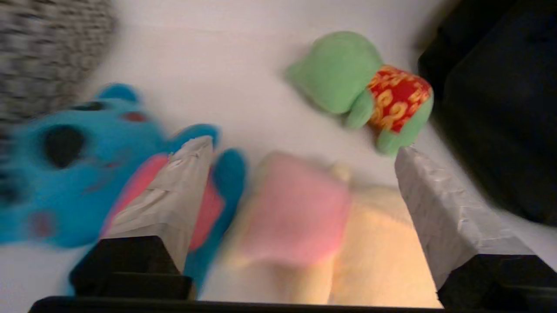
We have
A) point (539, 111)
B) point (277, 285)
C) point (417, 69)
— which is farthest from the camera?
point (417, 69)

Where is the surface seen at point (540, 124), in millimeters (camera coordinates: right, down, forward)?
(316, -43, 338)

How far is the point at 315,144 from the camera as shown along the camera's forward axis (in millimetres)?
359

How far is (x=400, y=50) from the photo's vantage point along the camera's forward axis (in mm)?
569

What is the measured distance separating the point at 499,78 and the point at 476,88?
0.092ft

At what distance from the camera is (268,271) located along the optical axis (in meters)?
0.241

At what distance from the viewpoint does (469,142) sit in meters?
0.395

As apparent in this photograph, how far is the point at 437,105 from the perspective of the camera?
46.0 centimetres

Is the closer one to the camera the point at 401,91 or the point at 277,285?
the point at 277,285

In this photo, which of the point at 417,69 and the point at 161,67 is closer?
the point at 161,67

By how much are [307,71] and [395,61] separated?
0.773 feet

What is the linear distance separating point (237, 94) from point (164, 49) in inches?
4.93

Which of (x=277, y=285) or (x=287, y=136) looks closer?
(x=277, y=285)

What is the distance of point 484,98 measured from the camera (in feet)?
1.271

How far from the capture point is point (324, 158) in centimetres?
35.0

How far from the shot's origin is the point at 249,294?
0.749ft

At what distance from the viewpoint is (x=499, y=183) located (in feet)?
1.176

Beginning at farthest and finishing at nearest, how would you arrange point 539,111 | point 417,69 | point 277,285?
point 417,69, point 539,111, point 277,285

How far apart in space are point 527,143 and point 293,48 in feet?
1.129

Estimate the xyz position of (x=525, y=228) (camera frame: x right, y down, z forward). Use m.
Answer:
(0.293, 0.082, 0.333)

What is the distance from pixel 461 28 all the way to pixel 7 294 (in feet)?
2.153

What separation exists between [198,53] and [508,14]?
17.67 inches

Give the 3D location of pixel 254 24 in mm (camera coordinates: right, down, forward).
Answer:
(-40, -216, 448)
